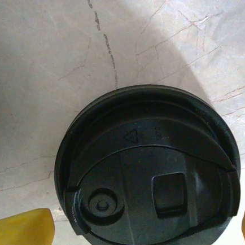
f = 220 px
How far to go forward till I'm level with the takeout coffee at (x=147, y=180)? Tell me briefly.
Answer:
The takeout coffee at (x=147, y=180): 0.5 cm.
If I want the fingers aimed exactly at the takeout coffee at (x=147, y=180), how do I shift them without going forward? Tell me briefly.
Answer:
Approximately 0.0 cm left and 1.6 cm up.
